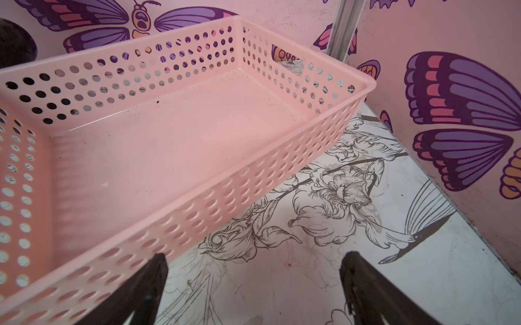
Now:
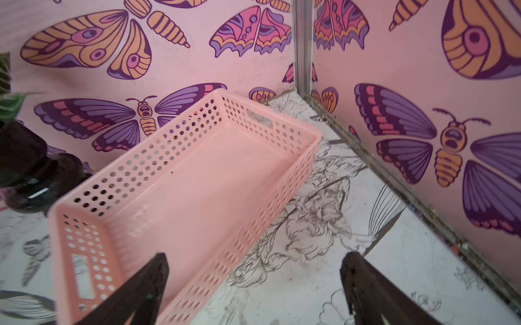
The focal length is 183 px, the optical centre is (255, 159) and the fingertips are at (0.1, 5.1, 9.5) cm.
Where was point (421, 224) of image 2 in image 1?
[476, 236]
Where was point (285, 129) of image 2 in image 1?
[319, 76]
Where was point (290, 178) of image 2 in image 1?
[309, 136]
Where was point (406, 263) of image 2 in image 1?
[455, 282]
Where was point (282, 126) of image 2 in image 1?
[317, 70]
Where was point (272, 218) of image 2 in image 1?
[276, 182]
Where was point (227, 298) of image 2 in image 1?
[194, 269]
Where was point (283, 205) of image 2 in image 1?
[294, 170]
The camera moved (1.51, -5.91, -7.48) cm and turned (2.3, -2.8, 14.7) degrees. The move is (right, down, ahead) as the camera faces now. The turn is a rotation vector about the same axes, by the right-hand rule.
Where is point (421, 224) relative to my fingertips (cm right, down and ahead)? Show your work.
Same point in image 1: (476, 236)
Lens distortion: small
Without the rotation = (476, 236) rotated by (-2.3, 2.8, -14.7) degrees = (517, 185)
Disparity in x = 517 - 421 = 96 px
Pixels from centre = 517 - 255 = 262 px
Depth = (focal length * move right - pixels from centre * move ahead) / disparity = (183 * 1.51 - 262 * (-7.48)) / 96 = (276.33 - (-1959.76)) / 96 = 2236.09 / 96 = 23.3 cm
Right of the camera ≈ 21.1 cm
Down from the camera ≈ 7.7 cm
From the fingertips = (right, down, depth) - fingertips = (21.1, 7.7, 23.3) - (0.1, 5.1, 9.5) = (21.0, 2.6, 13.8) cm
Between the fingers? no
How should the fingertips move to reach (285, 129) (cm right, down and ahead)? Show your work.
Same point in image 1: (319, 76)
Lens distortion: small
Without the rotation = (319, 76) rotated by (-2.3, 2.8, -14.7) degrees = (305, 69)
Disparity in y = 69 - 129 = -60 px
Pixels from centre = 69 - 159 = -90 px
Depth = (focal length * move down - pixels from centre * move ahead) / disparity = (183 * (-5.91) - (-90) * (-7.48)) / (-60) = (-1081.53 - 673.2) / (-60) = -1754.73 / (-60) = 29.2 cm
Right of the camera ≈ 4.7 cm
Down from the camera ≈ -4.4 cm
From the fingertips = (right, down, depth) - fingertips = (4.7, -4.4, 29.2) - (0.1, 5.1, 9.5) = (4.6, -9.5, 19.7) cm
Between the fingers? no
